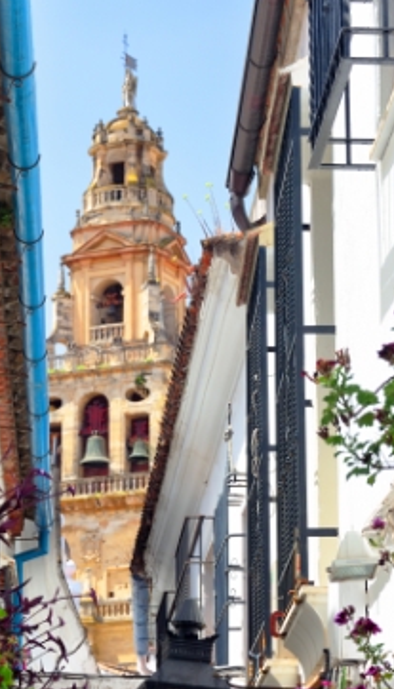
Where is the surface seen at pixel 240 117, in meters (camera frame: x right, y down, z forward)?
(0.32, -1.64, 13.07)

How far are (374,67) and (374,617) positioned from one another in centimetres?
261

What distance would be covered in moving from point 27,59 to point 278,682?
480 cm

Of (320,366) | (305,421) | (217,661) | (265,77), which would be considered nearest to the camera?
(320,366)

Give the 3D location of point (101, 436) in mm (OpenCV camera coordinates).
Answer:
(-3608, 3499, 68234)

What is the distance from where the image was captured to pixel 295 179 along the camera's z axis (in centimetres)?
1042

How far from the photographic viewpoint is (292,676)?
11504 mm

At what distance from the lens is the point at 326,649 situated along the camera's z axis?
9.44m

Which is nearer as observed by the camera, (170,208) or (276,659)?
(276,659)

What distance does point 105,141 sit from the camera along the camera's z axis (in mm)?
68700

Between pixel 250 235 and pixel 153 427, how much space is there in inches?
2130

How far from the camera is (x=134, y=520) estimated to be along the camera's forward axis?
6501 centimetres

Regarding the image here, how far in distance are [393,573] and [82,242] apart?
59.0 m

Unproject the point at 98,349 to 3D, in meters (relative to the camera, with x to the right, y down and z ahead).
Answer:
(-3.74, 0.18, 68.14)

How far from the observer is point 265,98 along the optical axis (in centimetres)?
1274

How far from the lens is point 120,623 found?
59835 mm

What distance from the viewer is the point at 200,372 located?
17.5m

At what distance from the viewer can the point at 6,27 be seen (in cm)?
838

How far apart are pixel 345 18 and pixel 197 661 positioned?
3073 mm

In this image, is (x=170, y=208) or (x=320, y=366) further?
(x=170, y=208)

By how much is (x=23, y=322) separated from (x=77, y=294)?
56241mm

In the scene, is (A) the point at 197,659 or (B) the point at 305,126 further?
(B) the point at 305,126

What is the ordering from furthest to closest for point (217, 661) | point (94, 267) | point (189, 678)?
point (94, 267) > point (217, 661) > point (189, 678)
